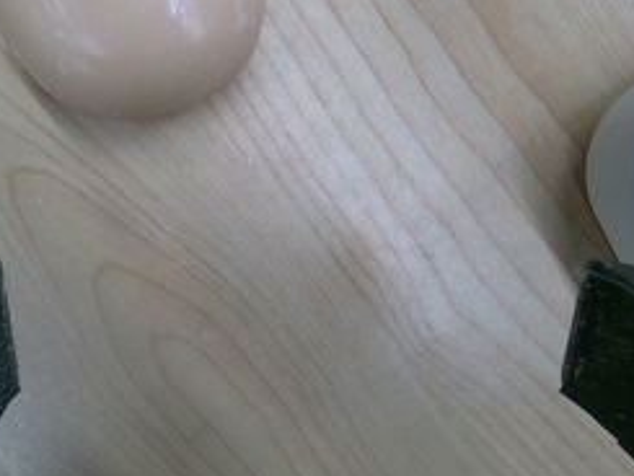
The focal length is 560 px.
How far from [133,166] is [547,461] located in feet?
0.435

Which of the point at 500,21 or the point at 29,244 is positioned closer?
the point at 29,244

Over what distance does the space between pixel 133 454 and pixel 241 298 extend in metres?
0.047

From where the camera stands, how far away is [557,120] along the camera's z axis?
0.152 m

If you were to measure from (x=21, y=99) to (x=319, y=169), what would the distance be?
7.1 cm

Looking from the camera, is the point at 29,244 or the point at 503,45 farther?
the point at 503,45

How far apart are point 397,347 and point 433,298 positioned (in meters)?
0.016

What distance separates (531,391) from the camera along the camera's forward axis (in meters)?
0.153

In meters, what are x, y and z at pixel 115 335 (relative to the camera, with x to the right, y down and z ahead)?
(-0.049, 0.023, 0.131)

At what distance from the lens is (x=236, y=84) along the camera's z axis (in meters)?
0.134

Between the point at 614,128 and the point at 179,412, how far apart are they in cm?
12.2

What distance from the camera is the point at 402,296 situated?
145 mm

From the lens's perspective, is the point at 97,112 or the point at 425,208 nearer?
the point at 97,112

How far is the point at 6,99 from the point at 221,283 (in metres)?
0.065

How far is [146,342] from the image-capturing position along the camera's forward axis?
0.434 ft

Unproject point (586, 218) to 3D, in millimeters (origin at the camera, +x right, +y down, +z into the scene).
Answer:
(69, -5, 154)

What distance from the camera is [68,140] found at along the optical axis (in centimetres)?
12.6

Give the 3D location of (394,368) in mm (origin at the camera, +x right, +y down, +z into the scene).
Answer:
(19, 33, 145)

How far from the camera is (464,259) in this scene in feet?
0.485

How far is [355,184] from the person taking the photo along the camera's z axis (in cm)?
14.1

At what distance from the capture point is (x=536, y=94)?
0.492 ft
